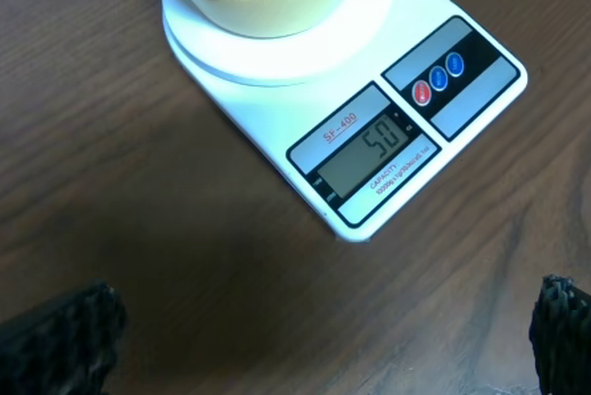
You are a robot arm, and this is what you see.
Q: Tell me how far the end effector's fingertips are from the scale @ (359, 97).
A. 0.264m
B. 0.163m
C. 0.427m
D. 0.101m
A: B.
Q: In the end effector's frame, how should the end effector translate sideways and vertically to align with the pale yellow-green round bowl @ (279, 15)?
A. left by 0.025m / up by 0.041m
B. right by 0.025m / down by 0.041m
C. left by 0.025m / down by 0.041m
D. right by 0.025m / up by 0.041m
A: A.
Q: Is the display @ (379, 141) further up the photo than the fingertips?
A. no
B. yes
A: B.
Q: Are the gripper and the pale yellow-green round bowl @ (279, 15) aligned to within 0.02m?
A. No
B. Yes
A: A.
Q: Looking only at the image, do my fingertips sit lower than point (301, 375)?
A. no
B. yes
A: A.
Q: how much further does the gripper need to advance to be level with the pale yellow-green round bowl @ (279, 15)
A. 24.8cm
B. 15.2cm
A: B.
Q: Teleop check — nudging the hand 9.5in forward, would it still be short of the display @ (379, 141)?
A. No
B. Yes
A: A.
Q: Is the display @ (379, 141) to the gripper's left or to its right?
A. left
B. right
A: B.
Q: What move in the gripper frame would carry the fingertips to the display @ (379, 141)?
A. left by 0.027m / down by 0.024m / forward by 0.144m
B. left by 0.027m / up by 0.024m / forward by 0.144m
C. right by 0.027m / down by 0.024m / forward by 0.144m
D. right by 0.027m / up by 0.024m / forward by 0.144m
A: C.
